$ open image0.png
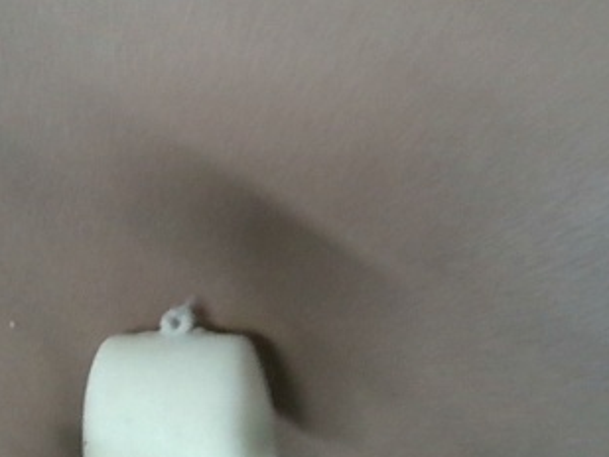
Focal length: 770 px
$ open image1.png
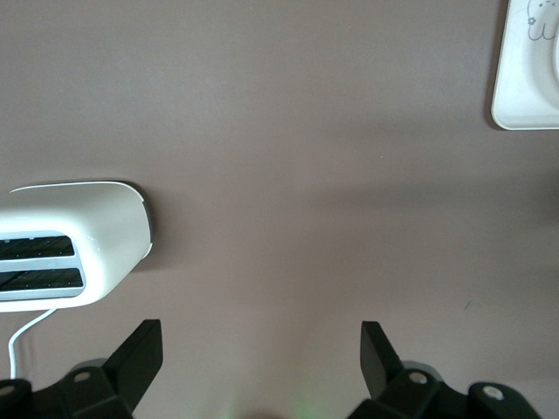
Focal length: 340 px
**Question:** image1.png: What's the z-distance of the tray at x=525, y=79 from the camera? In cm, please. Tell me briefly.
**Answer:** Roughly 48.5 cm from the viewpoint.

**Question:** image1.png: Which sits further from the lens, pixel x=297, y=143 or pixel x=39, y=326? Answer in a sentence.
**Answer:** Pixel x=39, y=326 is more distant.

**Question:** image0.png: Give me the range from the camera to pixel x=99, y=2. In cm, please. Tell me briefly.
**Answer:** 15.0 cm, roughly.

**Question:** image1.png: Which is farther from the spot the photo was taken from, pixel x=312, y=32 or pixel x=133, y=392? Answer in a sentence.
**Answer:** Pixel x=312, y=32 is more distant.

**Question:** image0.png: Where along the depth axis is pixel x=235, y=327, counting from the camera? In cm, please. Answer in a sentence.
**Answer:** The camera is 16.8 cm from pixel x=235, y=327.

